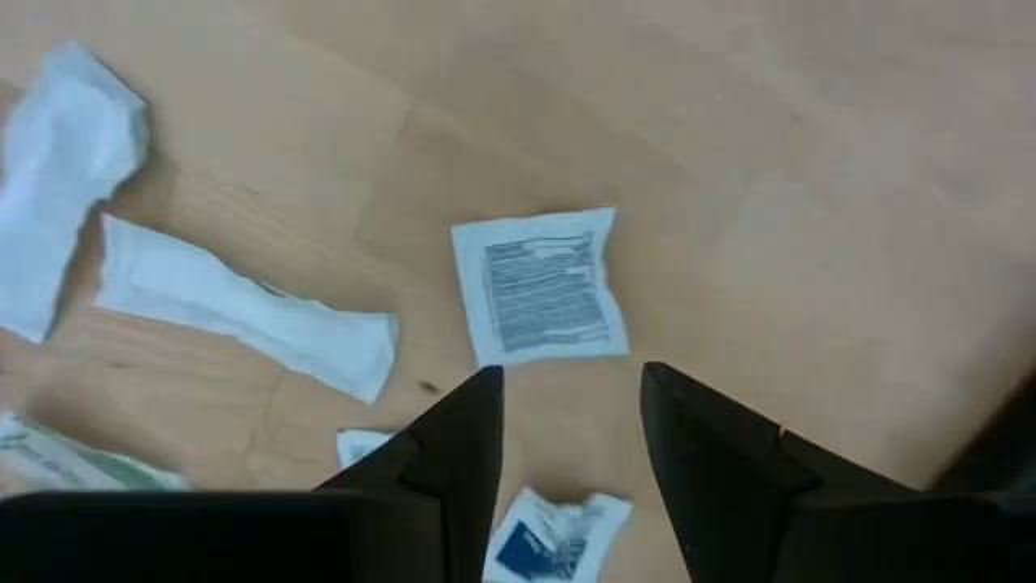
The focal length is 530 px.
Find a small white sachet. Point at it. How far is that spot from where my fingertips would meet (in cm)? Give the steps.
Where the fingertips would meet: pixel (569, 385), depth ~ 10.9 cm
Small white sachet: pixel (167, 284), depth ~ 15.6 cm
Ahead = object depth - fingertip depth = 15.6 - 10.9 = 4.7 cm
Right of the fingertips ~ -11.6 cm
Down from the fingertips ~ -2.2 cm
Straight-line distance = sqrt(ahead**2 + right**2 + down**2) = sqrt(4.7**2 + (-11.6)**2 + (-2.2)**2) = 12.7 cm
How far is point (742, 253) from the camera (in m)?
0.167
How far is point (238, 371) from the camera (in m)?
0.169
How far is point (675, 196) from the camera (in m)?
0.159
